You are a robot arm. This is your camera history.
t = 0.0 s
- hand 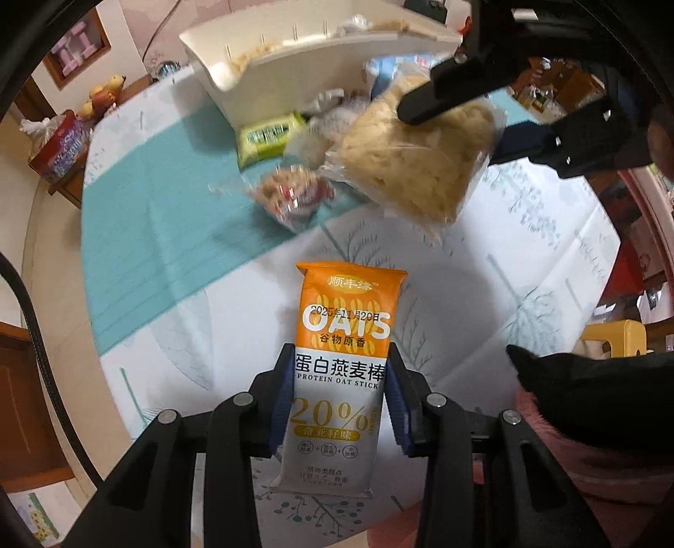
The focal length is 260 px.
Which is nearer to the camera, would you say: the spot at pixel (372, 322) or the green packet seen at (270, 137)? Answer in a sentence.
Out of the spot at pixel (372, 322) and the green packet seen at (270, 137), closest to the camera is the spot at pixel (372, 322).
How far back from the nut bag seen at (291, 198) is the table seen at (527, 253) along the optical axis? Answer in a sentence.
Measured from the camera, the table seen at (527, 253) sits behind the nut bag seen at (291, 198) by 1.4 in.
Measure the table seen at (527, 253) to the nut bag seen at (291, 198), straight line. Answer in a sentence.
Between the table seen at (527, 253) and the nut bag seen at (291, 198), the distance is 9.0 in.
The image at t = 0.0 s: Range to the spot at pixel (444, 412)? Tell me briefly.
The spot at pixel (444, 412) sits 2.7 in from the camera.
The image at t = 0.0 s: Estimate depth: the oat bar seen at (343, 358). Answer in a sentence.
The oat bar seen at (343, 358) sits 4.3 in from the camera.
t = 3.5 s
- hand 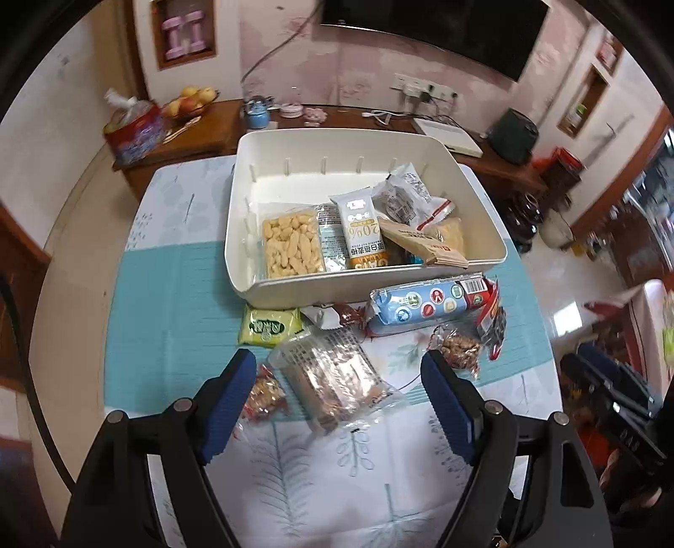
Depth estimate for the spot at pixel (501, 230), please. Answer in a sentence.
The range from the camera to the spot at pixel (501, 230) is 16.0 in.
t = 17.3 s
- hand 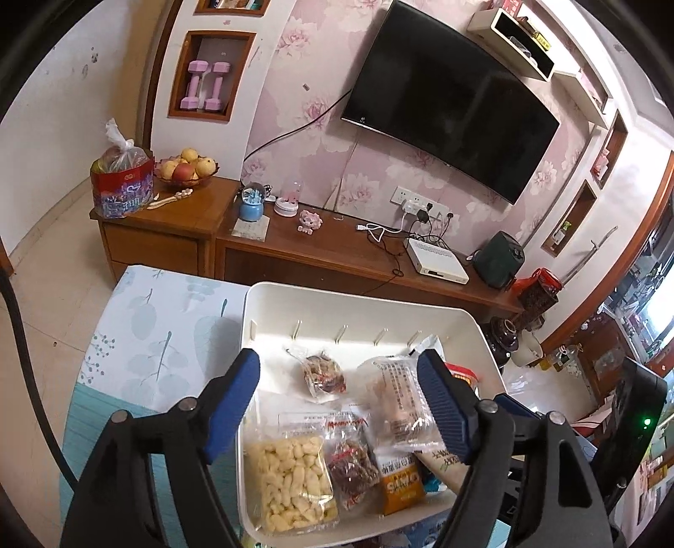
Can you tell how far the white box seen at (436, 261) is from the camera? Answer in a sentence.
From the viewpoint of this photo, the white box seen at (436, 261) is 47.1 in away.
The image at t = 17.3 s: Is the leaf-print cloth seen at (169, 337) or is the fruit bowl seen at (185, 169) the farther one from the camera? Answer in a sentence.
Of the leaf-print cloth seen at (169, 337) and the fruit bowl seen at (185, 169), the one sitting further away is the fruit bowl.
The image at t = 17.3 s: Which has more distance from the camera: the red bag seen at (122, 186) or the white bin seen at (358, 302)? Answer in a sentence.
Between the white bin seen at (358, 302) and the red bag seen at (122, 186), the more distant from the lens is the red bag.
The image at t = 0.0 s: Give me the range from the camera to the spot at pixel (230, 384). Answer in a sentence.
The distance between the lens and the spot at pixel (230, 384) is 6.6 in.
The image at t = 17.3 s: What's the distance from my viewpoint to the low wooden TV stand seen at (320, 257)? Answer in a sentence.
Along the camera's viewing axis, the low wooden TV stand seen at (320, 257) is 37.8 in out.
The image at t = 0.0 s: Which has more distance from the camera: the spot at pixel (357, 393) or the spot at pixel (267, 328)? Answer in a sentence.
Given the spot at pixel (267, 328) and the spot at pixel (357, 393), the farther one from the lens is the spot at pixel (267, 328).
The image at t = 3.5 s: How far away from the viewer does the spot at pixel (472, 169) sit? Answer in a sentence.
Along the camera's viewing axis, the spot at pixel (472, 169) is 41.5 in out.
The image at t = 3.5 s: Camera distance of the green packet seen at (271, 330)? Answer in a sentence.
The distance between the lens and the green packet seen at (271, 330) is 10.6 in.
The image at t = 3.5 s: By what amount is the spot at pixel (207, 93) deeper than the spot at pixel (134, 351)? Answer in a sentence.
Depth-wise, the spot at pixel (207, 93) exceeds the spot at pixel (134, 351) by 18.7 in.
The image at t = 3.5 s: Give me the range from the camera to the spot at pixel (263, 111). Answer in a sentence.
By my estimate, the spot at pixel (263, 111) is 34.7 in from the camera.
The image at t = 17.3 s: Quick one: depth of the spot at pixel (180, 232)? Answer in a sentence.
Measured from the camera, the spot at pixel (180, 232) is 26.5 in away.
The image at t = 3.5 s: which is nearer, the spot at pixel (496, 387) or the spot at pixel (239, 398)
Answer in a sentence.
Between the spot at pixel (496, 387) and the spot at pixel (239, 398), the one more in the foreground is the spot at pixel (239, 398).
